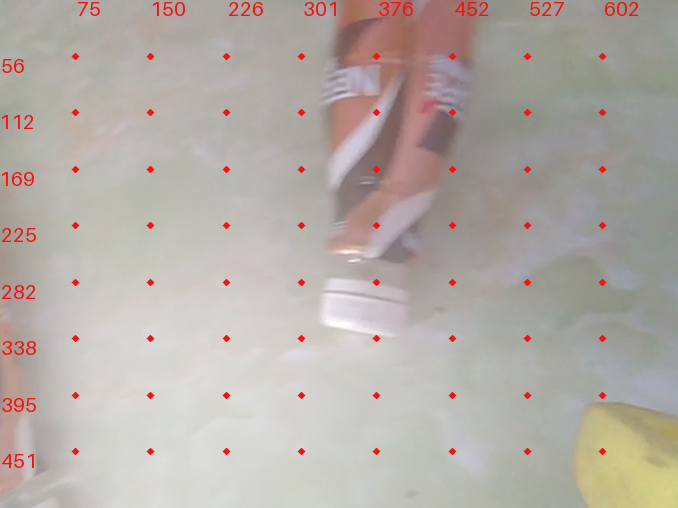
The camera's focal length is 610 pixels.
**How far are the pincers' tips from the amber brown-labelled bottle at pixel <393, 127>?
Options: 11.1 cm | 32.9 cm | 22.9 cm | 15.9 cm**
15.9 cm

